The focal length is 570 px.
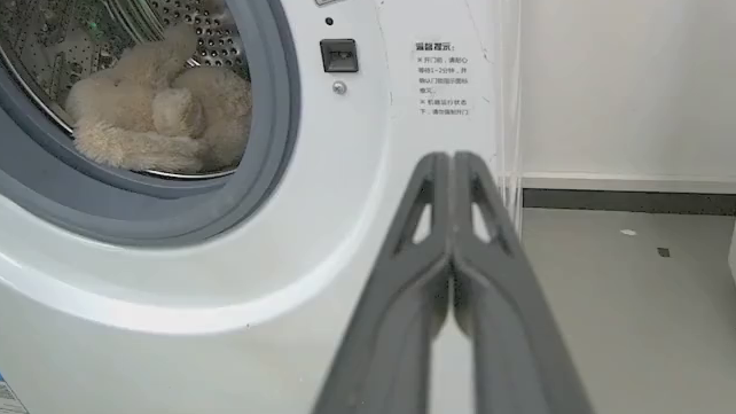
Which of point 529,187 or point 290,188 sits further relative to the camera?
point 529,187

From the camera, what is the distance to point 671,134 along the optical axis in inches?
32.75

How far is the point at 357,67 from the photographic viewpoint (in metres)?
0.35

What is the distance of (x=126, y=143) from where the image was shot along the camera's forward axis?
1.869ft

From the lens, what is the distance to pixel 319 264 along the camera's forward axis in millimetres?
464

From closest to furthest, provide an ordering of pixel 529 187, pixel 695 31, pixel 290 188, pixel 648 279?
pixel 290 188 → pixel 695 31 → pixel 648 279 → pixel 529 187

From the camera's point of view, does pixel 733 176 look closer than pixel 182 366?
No

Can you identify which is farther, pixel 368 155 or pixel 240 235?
pixel 240 235

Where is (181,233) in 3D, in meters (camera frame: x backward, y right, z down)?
(-0.487, -0.150, 0.020)

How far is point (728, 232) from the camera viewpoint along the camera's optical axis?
0.85m

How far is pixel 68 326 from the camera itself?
0.58 meters

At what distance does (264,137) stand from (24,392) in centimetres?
47.8

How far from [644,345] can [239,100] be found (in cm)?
59.3

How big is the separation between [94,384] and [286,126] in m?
0.40

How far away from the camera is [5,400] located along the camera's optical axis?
707 mm

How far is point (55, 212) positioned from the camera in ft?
1.70

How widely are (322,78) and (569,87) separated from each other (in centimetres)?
59.3

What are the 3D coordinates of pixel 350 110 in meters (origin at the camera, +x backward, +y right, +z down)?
(-0.376, -0.012, -0.065)

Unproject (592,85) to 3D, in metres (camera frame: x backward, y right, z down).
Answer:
(-0.825, 0.347, -0.188)

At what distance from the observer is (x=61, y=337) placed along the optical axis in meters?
0.59

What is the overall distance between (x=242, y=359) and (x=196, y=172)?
7.57 inches

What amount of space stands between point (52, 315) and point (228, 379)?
175 millimetres

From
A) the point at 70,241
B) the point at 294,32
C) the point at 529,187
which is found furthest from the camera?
the point at 529,187
